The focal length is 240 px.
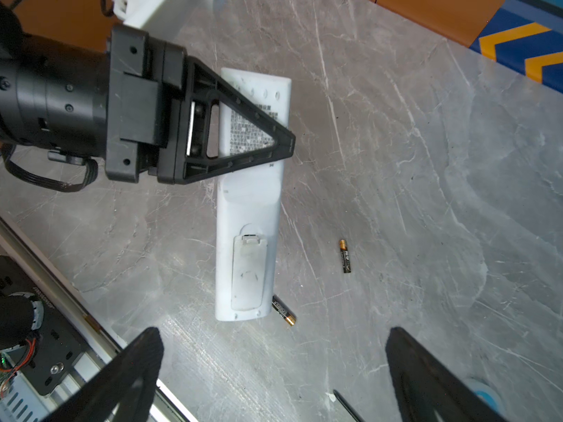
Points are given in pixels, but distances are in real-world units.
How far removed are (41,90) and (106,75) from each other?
0.029 meters

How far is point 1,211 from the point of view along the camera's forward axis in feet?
1.243

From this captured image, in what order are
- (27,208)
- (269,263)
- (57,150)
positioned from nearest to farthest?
(57,150)
(269,263)
(27,208)

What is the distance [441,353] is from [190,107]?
386 millimetres

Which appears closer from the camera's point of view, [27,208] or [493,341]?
[493,341]

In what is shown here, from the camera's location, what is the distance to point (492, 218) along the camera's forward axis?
354 millimetres

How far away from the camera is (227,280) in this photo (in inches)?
7.28

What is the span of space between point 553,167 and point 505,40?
0.225m

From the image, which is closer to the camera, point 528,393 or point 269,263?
point 269,263

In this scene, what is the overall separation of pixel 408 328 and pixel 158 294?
345mm

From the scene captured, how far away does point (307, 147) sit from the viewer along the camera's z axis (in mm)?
390

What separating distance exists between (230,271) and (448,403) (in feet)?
0.475

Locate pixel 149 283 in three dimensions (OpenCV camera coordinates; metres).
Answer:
(-0.192, 0.098, 0.344)

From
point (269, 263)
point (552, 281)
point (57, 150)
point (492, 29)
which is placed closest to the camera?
point (57, 150)

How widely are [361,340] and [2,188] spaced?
0.610 metres

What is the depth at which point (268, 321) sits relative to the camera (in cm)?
32.7

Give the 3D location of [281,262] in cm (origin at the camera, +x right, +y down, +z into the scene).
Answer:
(-0.1, 7.0, 34.6)

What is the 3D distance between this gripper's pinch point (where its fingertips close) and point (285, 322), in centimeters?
24.9

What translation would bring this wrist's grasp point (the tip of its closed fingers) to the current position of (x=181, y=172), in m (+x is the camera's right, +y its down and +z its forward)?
(-0.054, -0.069, 0.038)

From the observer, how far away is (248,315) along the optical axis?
7.74 inches

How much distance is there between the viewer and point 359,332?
1.051ft

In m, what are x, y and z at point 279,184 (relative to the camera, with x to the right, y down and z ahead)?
(-0.002, -0.019, 0.177)

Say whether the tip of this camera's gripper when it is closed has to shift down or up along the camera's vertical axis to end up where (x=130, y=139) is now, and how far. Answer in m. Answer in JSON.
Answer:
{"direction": "up", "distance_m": 0.078}

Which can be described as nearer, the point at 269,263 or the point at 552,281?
the point at 269,263

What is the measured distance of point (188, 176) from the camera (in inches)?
5.49

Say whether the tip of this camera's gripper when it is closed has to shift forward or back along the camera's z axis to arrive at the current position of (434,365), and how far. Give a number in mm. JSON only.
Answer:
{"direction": "back", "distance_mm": 21}

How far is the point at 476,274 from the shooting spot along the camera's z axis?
1.099 feet
